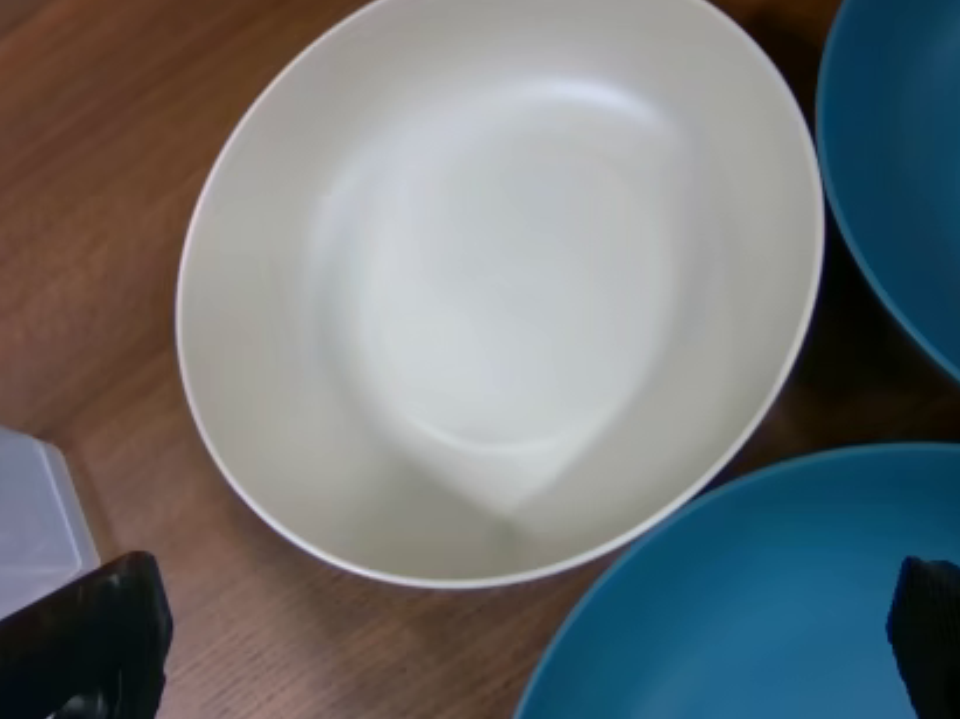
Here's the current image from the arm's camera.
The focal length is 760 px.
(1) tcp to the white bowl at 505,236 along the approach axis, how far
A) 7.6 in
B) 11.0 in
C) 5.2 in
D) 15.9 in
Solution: A)
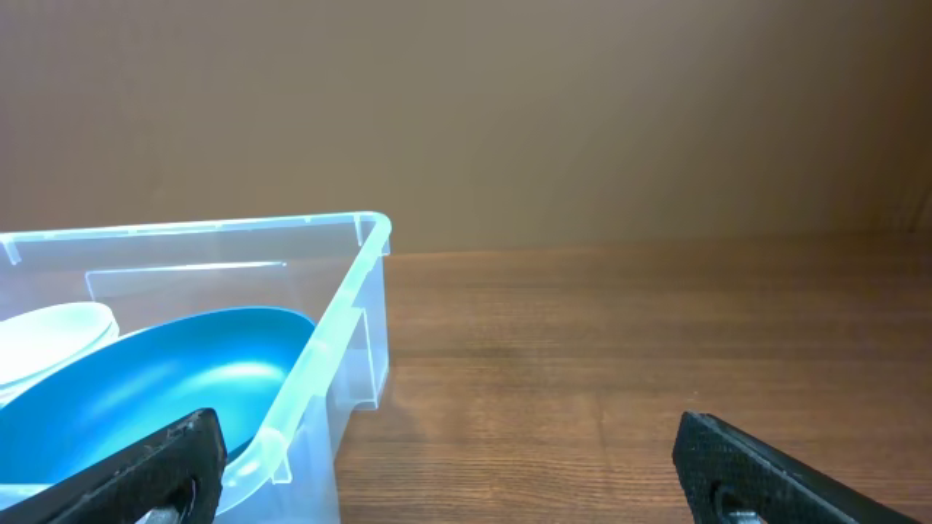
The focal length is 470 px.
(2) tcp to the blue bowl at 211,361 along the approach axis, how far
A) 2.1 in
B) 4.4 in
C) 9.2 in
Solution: C)
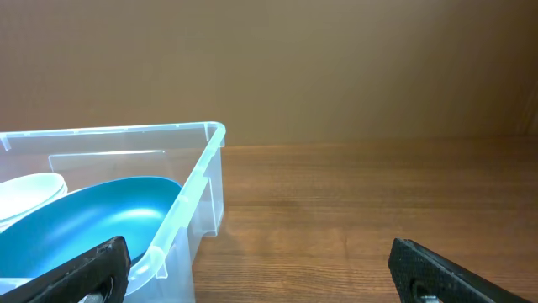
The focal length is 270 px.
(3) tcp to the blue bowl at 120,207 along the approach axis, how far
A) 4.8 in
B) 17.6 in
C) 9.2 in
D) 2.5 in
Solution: C)
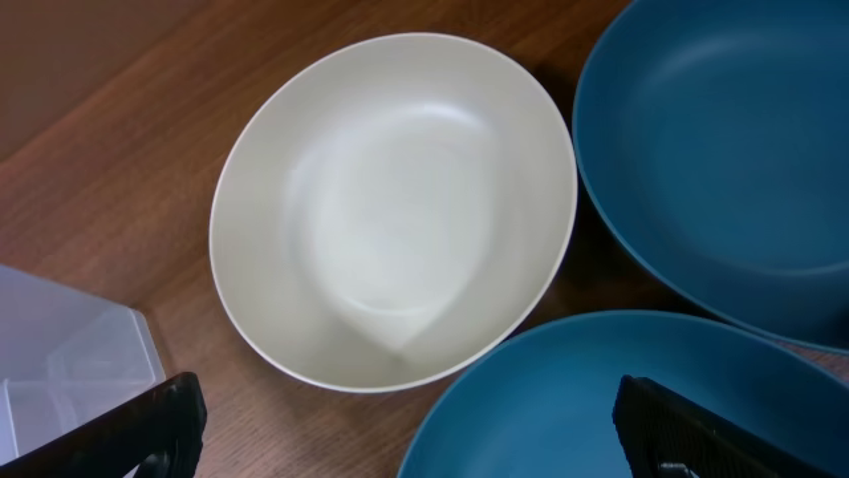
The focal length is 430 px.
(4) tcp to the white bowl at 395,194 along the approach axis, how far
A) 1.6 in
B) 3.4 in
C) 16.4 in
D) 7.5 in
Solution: D)
